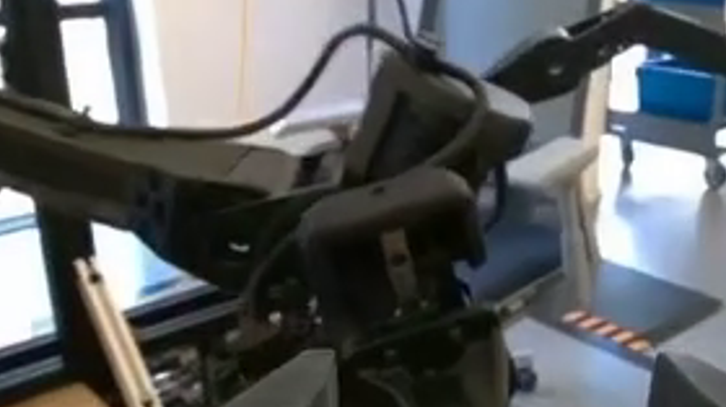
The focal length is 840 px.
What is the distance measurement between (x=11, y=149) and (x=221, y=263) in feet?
0.397

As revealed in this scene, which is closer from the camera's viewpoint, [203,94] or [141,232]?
[141,232]

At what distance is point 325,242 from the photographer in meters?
0.293

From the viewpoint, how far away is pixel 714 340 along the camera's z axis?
8.530 feet

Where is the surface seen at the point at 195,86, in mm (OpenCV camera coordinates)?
(-686, -478, 3535)

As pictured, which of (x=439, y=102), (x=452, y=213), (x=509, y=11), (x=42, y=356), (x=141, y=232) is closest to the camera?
(x=452, y=213)

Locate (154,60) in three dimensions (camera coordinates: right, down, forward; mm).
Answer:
(-830, -566, 3434)

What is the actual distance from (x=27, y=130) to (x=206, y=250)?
4.28 inches

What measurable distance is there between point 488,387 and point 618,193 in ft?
12.662

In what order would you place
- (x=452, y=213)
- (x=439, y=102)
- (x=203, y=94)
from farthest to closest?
(x=203, y=94) > (x=439, y=102) > (x=452, y=213)

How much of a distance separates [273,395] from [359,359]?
217mm

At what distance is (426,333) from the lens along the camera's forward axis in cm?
29.9

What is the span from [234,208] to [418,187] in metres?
0.126

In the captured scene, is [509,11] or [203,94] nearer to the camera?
[509,11]

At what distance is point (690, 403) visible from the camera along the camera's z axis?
0.289ft

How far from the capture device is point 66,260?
735 millimetres

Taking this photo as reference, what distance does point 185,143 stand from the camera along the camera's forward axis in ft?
1.401

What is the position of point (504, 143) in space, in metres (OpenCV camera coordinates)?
(0.063, -0.026, 0.369)

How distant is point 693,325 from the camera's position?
2.701 m

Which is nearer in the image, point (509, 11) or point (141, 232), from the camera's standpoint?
point (141, 232)

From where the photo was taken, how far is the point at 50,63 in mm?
674

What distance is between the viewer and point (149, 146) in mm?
424

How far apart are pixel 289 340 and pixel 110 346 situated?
0.413 metres
